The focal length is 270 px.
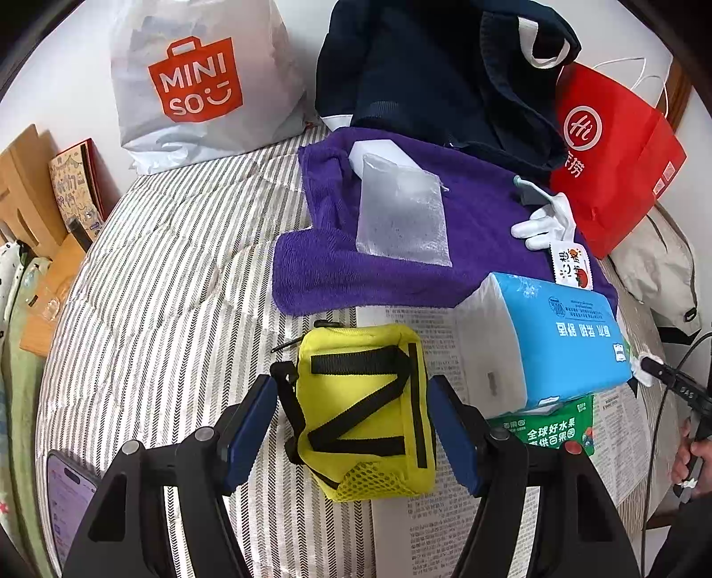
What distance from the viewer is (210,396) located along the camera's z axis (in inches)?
5.75

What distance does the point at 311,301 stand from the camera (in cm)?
18.1

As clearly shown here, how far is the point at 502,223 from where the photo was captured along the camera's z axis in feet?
0.90

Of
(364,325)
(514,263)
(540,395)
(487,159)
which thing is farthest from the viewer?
(487,159)

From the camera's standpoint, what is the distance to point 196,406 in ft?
0.46

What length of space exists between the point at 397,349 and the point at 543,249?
0.821ft

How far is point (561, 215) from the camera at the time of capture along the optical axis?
9.36 inches

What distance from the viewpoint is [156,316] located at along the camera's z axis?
6.49 inches

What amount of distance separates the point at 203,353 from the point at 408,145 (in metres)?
0.30

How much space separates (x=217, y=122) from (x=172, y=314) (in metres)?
0.21

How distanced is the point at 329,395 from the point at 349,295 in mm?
68

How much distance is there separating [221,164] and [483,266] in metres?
0.31

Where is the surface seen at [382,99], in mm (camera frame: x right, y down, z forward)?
(40, -271, 276)

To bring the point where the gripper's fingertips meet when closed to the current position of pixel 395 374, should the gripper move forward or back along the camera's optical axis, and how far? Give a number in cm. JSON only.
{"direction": "forward", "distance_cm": 2.2}

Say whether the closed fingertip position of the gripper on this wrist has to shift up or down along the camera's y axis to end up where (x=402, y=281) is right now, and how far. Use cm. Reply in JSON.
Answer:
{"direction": "up", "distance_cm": 5.3}

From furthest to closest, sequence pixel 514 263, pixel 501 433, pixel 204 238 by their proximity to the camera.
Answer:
pixel 514 263 → pixel 204 238 → pixel 501 433

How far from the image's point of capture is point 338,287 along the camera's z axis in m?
0.18

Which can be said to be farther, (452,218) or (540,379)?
(452,218)

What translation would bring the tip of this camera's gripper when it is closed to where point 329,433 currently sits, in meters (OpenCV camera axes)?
(-0.011, 0.032, 0.004)

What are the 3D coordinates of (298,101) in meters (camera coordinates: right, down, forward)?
(-0.069, -0.271, 0.276)

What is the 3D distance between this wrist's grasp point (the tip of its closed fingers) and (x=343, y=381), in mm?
22

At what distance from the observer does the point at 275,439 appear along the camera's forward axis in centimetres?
14.0

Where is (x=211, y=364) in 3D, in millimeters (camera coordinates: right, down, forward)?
(-89, 36, 155)

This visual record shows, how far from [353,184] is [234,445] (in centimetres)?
25.5

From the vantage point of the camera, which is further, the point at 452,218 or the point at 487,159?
the point at 487,159

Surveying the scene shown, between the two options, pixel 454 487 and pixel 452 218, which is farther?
pixel 452 218

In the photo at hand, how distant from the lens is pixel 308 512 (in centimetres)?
11.9
